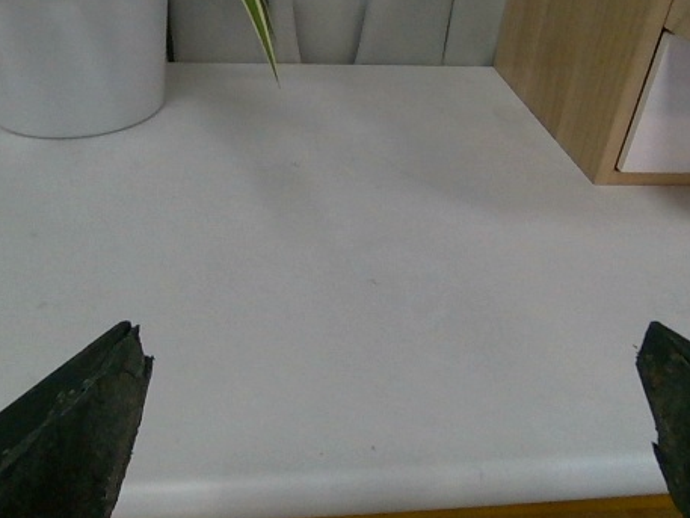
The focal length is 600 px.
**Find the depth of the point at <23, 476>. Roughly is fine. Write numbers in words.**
Seven centimetres.

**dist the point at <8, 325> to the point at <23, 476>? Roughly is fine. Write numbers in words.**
Twenty-six centimetres.

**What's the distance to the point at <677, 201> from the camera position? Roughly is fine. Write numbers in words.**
Forty-four centimetres.

